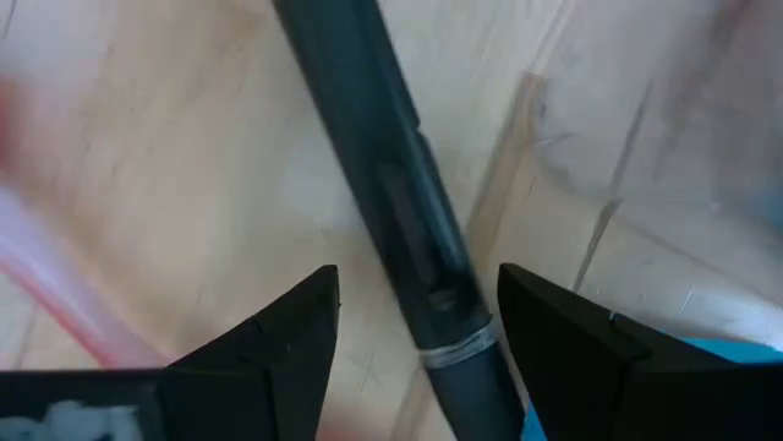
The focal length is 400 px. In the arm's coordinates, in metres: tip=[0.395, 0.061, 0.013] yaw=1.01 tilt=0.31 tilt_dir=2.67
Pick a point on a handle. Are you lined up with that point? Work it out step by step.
Handle: pixel (392, 233)
Spot straight below the gripper: (424, 276)
Offset right in the picture ≈ -0.010 m
Offset up in the picture ≈ 0.014 m
Picture right, in the arm's axes = (cos(yaw), sin(yaw)) = (cos(1.01), sin(1.01)) = (0.532, 0.847)
Picture up, in the arm's axes = (-sin(yaw), cos(yaw)) = (-0.847, 0.532)
Move = offset right × picture right + offset up × picture up = -0.010 × (0.532, 0.847) + 0.014 × (-0.847, 0.532) = (-0.017, -0.001) m
Target = tip + move = (0.395, 0.061) + (-0.017, -0.001) = (0.378, 0.060) m
Length of the move = √((-0.017)² + (-0.001)²) = 0.017 m
Lined up (within 0.02 m)? 0.017 < 0.02, so yes
